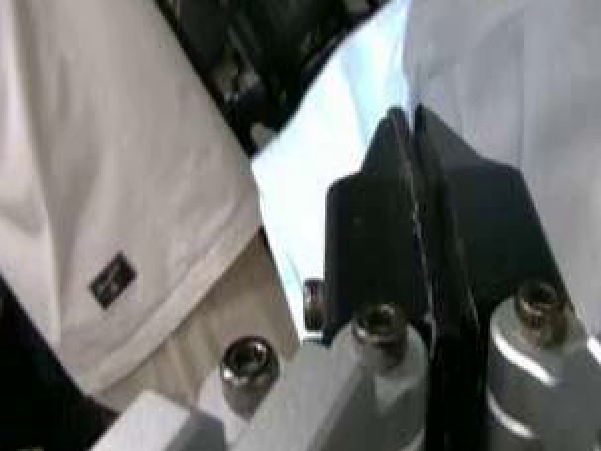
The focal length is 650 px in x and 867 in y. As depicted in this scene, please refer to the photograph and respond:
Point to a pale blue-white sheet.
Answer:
[548, 74]

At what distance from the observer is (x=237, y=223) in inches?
30.36

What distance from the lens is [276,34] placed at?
3036 mm

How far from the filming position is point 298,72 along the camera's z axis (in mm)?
2948

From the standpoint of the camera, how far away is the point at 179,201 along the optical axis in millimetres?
755
